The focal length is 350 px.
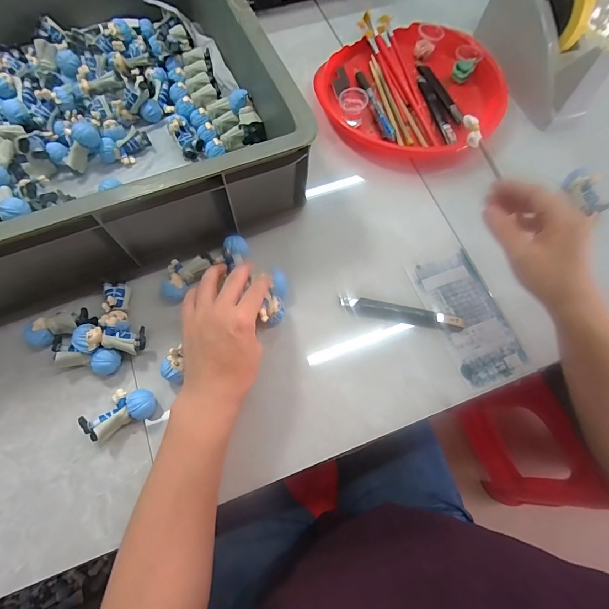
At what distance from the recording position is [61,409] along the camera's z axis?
34.2 centimetres

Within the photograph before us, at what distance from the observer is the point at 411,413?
35.5cm

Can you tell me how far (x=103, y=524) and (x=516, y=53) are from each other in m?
0.775

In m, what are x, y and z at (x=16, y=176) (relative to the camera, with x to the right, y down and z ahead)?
(-0.340, -0.151, 0.412)

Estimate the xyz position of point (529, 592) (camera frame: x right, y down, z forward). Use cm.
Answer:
(13.4, 17.1, 20.7)

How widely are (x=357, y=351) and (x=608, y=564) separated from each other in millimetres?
659

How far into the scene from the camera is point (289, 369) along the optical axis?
1.197ft

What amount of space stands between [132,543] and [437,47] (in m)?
0.691

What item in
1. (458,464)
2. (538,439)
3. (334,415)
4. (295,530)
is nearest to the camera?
(334,415)

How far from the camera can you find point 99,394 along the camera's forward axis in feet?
1.133

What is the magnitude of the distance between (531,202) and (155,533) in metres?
0.395

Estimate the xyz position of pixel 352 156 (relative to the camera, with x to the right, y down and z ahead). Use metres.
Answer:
(0.065, -0.200, 0.472)

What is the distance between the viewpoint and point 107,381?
0.352m

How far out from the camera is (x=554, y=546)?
2.400ft

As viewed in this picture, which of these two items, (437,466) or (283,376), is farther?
(437,466)

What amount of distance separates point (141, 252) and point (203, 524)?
0.882 feet

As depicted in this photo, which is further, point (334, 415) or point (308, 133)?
point (334, 415)

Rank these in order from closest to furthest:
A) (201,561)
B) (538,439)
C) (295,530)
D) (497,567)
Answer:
1. (497,567)
2. (201,561)
3. (295,530)
4. (538,439)

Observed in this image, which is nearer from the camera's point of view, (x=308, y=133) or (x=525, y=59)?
(x=308, y=133)

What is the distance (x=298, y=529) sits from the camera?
48.2 centimetres

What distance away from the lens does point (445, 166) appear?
1.505 ft

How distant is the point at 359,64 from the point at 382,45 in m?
0.049

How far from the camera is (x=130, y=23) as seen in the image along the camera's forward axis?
0.499 metres
